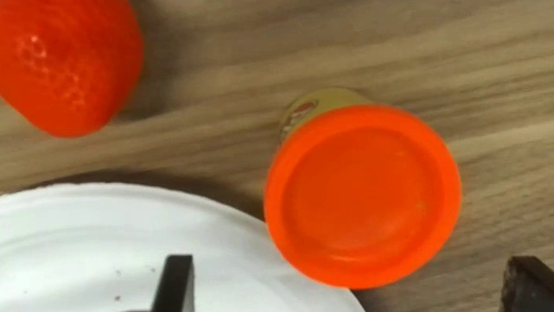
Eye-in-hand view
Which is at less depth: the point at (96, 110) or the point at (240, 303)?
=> The point at (96, 110), I think.
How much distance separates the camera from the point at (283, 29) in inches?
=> 7.5 inches from the camera.
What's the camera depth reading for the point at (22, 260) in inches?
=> The depth is 8.0 inches.
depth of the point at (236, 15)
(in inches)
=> That's 7.4 inches.
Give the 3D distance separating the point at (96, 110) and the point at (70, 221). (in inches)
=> Close to 2.2 inches.
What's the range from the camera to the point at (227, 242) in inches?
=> Roughly 7.9 inches from the viewpoint.
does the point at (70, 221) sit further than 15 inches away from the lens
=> No
